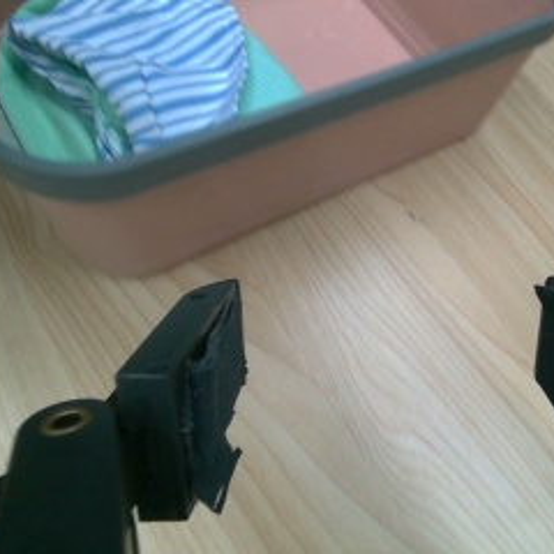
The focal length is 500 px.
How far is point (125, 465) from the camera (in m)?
0.06
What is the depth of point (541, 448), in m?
0.23
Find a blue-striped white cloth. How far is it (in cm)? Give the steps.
Position in the image: (141, 58)
Edge pixels: (47, 79), (243, 79)
Span in pixels = 243 - 47 = 196 px
Actual span ≈ 9.4 cm
Distance = focal length × actual span / span in pixels = 500 × 9.4 / 196 = 24.0 cm
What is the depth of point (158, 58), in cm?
25.7
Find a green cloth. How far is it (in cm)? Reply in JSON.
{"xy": [54, 132], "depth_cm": 24.4}
